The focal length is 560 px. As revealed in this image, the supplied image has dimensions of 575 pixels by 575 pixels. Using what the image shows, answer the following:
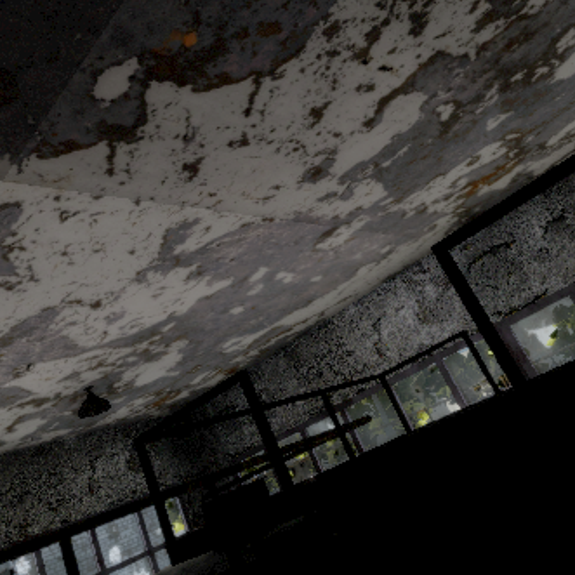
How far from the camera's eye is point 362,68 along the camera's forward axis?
16.0ft

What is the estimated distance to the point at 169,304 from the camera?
8.02 m

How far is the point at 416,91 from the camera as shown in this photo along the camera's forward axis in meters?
5.61

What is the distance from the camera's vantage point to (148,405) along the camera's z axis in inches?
530

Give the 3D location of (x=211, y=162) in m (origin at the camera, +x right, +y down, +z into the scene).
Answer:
(-0.73, -1.19, 5.17)

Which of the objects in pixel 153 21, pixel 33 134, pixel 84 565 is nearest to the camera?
pixel 153 21

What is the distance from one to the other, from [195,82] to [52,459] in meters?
11.2

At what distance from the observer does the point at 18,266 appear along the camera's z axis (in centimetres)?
535

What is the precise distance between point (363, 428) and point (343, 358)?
131 feet

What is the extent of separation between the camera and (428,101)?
5.91 meters

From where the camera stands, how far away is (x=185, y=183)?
5.30 meters

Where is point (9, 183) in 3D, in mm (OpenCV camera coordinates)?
(-2197, -827, 4213)

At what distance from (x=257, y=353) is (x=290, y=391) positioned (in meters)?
1.33

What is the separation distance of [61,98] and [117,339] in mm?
5286

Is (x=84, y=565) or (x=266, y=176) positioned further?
(x=84, y=565)

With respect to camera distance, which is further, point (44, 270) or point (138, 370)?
point (138, 370)

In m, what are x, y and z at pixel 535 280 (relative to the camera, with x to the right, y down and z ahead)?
(4.46, -0.15, 10.41)

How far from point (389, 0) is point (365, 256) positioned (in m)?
5.90

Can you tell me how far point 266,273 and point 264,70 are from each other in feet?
14.7

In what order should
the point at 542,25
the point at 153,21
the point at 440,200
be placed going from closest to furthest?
the point at 153,21
the point at 542,25
the point at 440,200

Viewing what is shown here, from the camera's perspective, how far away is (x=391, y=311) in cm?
1211

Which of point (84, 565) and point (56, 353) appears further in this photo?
point (84, 565)

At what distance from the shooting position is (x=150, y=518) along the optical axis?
3982cm
